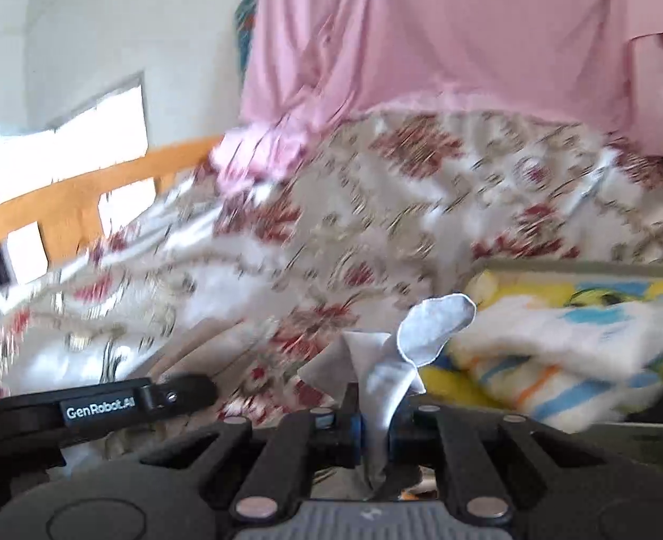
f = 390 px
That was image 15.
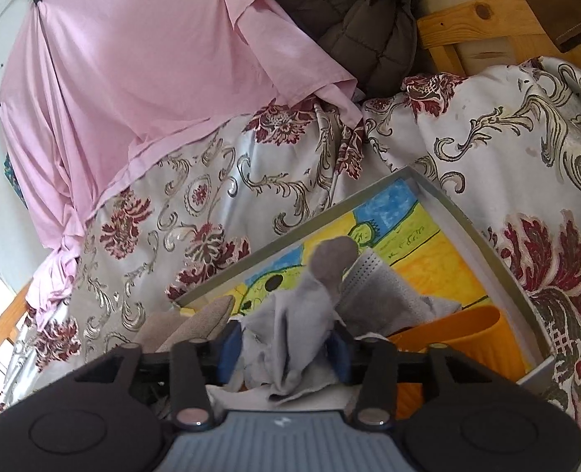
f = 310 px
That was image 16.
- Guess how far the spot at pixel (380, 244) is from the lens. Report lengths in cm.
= 28.7
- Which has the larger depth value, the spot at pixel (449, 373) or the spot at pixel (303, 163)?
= spot at pixel (303, 163)
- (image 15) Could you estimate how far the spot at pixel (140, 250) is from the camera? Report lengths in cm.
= 45.8
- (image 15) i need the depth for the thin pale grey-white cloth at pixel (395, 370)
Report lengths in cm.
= 11.2
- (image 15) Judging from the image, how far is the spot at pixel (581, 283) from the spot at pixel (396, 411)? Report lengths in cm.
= 37.3
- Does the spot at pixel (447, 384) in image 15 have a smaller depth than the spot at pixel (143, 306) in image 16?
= Yes
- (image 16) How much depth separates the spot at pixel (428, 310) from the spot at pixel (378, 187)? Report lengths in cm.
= 16.6
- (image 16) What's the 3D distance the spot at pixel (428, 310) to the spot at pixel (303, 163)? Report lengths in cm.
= 33.6
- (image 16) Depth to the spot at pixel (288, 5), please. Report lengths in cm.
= 50.2
